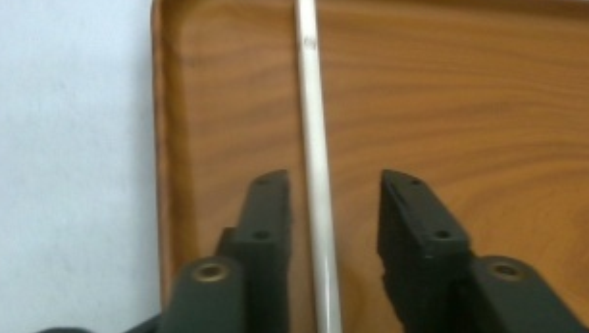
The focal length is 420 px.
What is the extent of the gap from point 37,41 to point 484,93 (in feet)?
0.549

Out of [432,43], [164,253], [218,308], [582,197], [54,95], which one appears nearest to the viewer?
[218,308]

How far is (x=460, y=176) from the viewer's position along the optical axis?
148mm

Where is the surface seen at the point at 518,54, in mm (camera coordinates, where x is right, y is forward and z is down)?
(104, 194, -52)

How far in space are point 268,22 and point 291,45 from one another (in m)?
0.014

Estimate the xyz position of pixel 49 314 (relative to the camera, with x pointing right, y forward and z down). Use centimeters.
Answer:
(-5.9, 9.8, 3.5)

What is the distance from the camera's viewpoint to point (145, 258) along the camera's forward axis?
110 mm

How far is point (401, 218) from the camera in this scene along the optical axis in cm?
8.3

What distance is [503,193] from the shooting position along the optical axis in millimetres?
148

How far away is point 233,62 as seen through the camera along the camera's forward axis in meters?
0.148

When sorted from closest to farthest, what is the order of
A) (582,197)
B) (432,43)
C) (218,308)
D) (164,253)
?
1. (218,308)
2. (164,253)
3. (582,197)
4. (432,43)

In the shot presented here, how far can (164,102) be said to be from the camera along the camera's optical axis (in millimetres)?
123

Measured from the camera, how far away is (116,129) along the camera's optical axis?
127mm

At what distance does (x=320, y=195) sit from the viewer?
12.6cm

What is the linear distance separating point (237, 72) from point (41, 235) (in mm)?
79

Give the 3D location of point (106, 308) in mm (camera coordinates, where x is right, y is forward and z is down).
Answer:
(-46, 102, 35)

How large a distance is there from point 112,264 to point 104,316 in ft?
0.043

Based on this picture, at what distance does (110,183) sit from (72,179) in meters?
0.010

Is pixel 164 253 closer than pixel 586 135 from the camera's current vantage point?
Yes

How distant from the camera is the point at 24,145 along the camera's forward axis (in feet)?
0.388

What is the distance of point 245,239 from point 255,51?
0.321 feet

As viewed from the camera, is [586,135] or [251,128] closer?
[251,128]

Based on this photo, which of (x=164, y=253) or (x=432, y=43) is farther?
(x=432, y=43)
